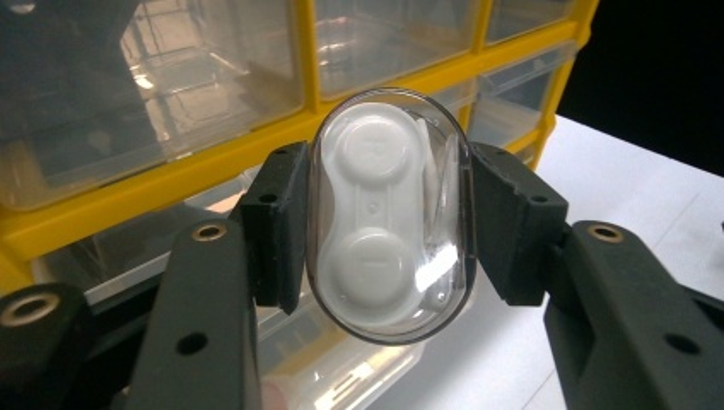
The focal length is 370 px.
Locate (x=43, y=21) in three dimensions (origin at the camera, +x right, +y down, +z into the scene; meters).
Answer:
(-0.087, -0.050, 0.100)

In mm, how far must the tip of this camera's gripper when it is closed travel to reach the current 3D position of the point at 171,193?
84

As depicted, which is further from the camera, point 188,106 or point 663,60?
point 663,60

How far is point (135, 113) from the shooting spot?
0.417ft

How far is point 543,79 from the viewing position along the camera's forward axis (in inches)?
12.22

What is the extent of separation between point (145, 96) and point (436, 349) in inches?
10.91

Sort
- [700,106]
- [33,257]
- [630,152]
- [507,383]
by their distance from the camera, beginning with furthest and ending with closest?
[700,106]
[630,152]
[507,383]
[33,257]

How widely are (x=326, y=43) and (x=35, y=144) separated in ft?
0.365

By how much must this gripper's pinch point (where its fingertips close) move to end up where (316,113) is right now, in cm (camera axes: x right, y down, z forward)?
(-2.5, -3.7, 6.3)

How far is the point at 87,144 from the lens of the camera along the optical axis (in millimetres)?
122

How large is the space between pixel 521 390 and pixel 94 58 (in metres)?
0.327

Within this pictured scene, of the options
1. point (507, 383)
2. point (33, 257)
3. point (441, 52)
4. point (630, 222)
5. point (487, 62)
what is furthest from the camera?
point (630, 222)

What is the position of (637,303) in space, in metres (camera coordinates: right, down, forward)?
(0.044, 0.016, 0.059)

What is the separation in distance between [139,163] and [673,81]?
0.911 metres

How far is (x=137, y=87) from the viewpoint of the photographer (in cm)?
12.4

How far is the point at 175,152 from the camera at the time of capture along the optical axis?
142mm

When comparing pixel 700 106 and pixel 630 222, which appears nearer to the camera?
pixel 630 222

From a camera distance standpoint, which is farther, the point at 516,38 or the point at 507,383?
the point at 507,383

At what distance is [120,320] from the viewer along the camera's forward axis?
7.0cm

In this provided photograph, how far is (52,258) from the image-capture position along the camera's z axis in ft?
0.421

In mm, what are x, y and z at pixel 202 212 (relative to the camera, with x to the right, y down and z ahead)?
(-67, 3, 156)

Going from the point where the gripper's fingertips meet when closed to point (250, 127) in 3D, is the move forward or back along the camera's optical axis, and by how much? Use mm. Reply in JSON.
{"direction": "forward", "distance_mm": 49}

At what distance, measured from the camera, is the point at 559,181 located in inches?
19.02

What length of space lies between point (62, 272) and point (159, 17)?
94mm

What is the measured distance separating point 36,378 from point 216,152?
0.358 ft

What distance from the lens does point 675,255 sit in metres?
0.388

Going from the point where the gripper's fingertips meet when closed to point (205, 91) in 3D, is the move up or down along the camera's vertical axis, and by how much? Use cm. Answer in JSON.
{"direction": "up", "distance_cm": 3.8}
